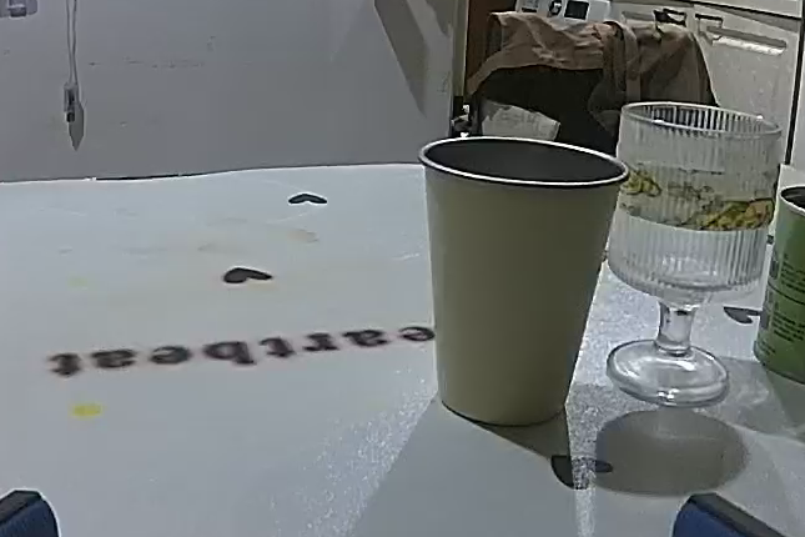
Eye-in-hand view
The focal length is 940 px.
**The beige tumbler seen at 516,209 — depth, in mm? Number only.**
338

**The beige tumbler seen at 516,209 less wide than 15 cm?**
Yes.

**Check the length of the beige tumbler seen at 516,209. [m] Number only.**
0.125

